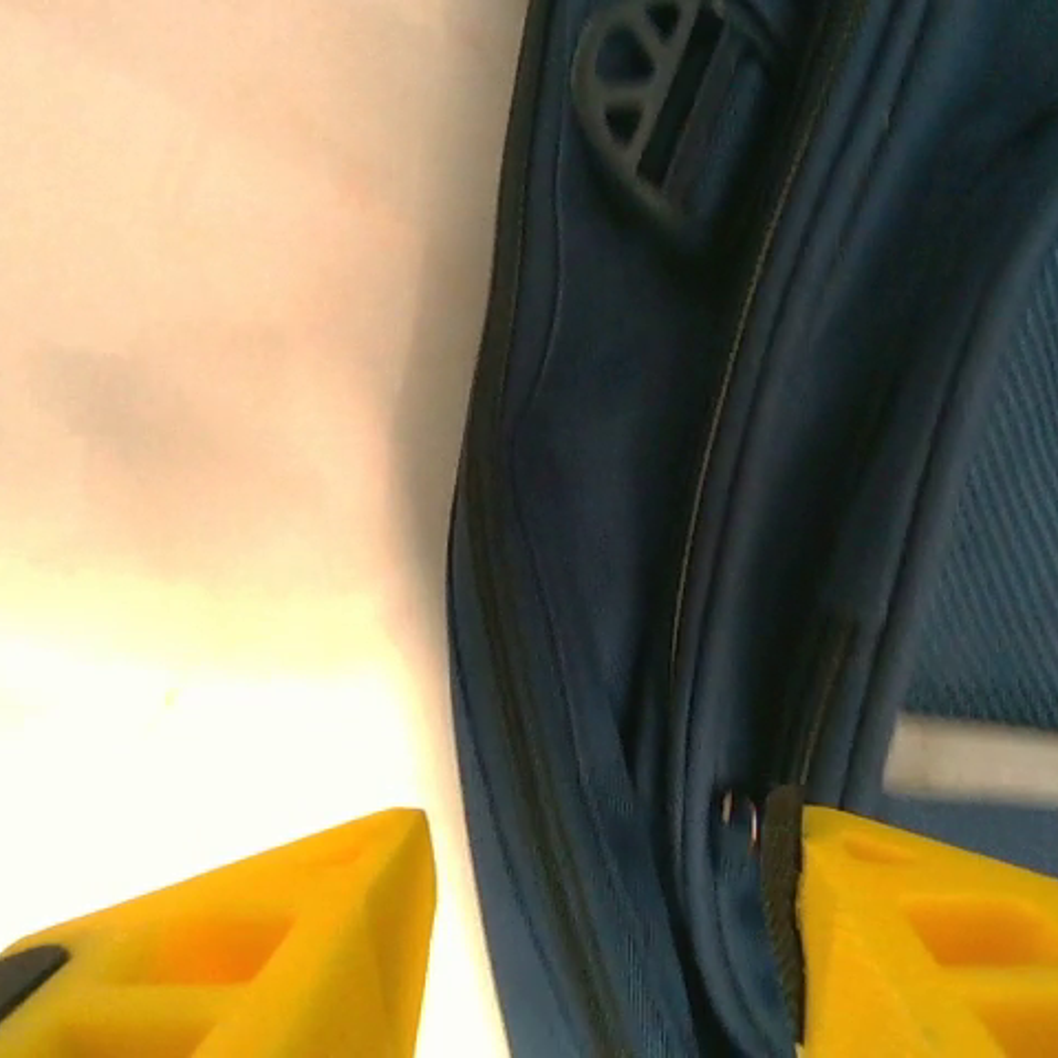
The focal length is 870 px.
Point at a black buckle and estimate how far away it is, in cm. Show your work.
Position in the image: (668, 71)
Edges: (573, 91), (754, 134)
Size in pixels = √((754 − 573)² + (134 − 91)²) = 186 px
Actual size ≈ 2.8 cm
Depth = focal length × actual size ÷ size in pixels = 870 × 2.8 ÷ 186 = 13.1 cm
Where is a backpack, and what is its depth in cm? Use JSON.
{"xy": [876, 486], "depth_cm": 13.2}
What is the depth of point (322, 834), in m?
0.084
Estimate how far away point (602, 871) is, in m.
0.131
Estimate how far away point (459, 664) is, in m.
0.132
